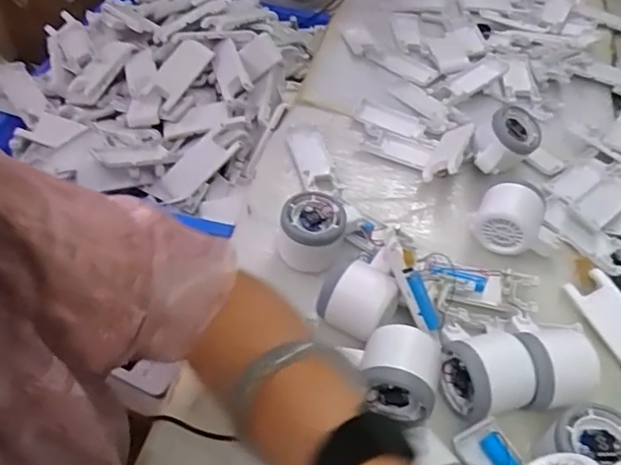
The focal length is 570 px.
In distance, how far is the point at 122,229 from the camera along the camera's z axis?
1.011 feet

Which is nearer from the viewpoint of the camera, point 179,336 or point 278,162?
point 179,336

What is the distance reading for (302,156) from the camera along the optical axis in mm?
622

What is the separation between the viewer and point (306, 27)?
3.071 ft

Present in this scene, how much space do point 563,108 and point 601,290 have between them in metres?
0.290

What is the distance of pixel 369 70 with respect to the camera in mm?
742

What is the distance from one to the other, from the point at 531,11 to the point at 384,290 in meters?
0.618

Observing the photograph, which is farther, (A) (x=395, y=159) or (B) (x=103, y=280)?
(A) (x=395, y=159)

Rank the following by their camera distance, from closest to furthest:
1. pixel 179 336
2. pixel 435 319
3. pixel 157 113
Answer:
pixel 179 336
pixel 435 319
pixel 157 113

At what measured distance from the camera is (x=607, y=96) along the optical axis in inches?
29.54

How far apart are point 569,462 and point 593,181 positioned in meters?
0.369

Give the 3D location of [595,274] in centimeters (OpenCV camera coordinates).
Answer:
(26.0, 3.8, 52.1)

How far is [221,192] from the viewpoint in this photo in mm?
681

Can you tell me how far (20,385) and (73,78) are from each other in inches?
22.52

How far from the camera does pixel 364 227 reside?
0.535 meters

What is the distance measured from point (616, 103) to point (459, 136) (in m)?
0.251

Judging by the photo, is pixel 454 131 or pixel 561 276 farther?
pixel 454 131

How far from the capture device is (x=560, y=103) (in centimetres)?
71.2

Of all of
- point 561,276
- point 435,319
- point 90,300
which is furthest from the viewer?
point 561,276

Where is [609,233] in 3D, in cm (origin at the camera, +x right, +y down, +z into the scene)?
(30.4, 0.2, 58.0)

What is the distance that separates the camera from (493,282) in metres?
0.517

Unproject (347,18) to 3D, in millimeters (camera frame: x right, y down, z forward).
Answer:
(53, -309, 823)

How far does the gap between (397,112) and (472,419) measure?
0.384 meters
